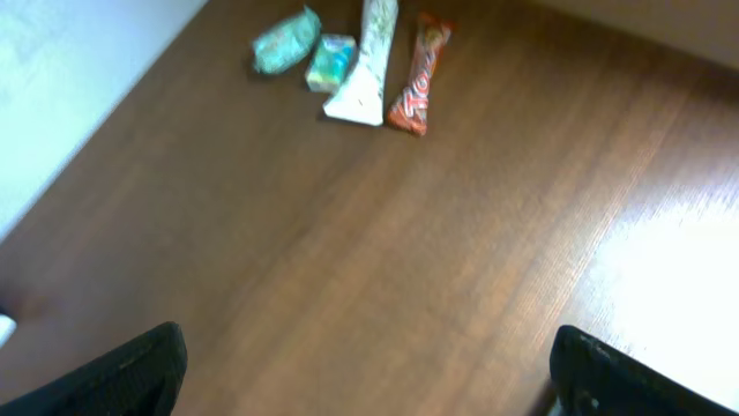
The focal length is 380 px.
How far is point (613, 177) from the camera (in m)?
0.418
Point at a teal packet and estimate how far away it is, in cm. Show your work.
Pixel: (283, 45)
Endpoints: (254, 65), (319, 22)
Size in pixels = √((319 − 254)² + (65 − 22)²) = 78 px
Actual size ≈ 11.3 cm
Depth = focal length × actual size / size in pixels = 380 × 11.3 / 78 = 55.1 cm
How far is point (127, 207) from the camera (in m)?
0.551
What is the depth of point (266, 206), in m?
0.501
